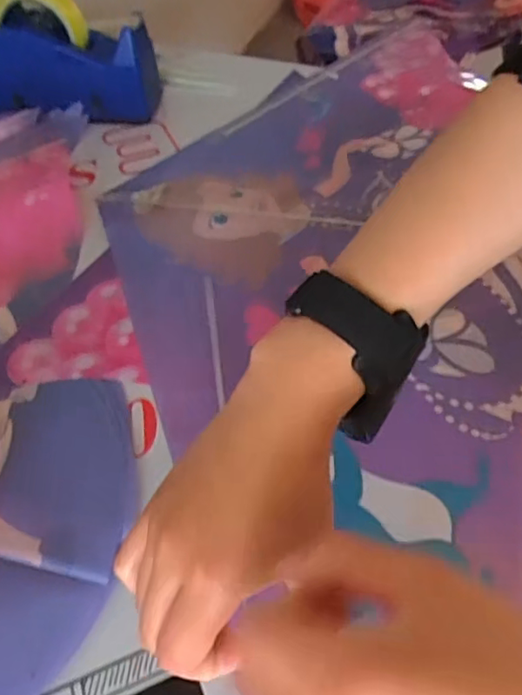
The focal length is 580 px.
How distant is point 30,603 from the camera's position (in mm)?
315

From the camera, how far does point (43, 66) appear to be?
0.621 m

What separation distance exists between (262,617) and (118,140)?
1.868 ft

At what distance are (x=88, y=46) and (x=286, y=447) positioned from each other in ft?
1.828

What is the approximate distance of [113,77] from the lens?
624mm

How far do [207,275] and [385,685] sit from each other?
37.4 centimetres

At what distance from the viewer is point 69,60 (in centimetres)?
61.2

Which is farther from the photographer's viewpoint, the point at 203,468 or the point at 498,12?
the point at 498,12

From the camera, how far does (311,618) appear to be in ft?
0.583

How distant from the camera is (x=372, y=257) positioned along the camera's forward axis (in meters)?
0.262

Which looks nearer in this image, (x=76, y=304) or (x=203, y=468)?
(x=203, y=468)

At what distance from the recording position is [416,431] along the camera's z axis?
387 millimetres

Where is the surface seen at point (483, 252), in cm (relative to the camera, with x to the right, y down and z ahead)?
(10.2, -4.4, 27.2)

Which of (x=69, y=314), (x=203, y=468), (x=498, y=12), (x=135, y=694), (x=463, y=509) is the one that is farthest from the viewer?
(x=498, y=12)

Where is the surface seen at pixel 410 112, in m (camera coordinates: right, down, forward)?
(0.164, -0.260, 0.648)

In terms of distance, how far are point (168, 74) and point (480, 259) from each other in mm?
574

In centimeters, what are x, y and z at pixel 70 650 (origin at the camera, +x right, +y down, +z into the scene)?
(-9.9, 15.8, 30.2)

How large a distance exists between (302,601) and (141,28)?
0.630 metres

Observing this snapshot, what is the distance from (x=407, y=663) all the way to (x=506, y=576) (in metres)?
0.196

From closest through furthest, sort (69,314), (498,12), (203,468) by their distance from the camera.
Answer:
(203,468) < (69,314) < (498,12)

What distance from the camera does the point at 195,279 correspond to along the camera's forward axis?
0.486 m

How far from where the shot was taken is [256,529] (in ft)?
0.769

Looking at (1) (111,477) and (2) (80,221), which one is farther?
(2) (80,221)
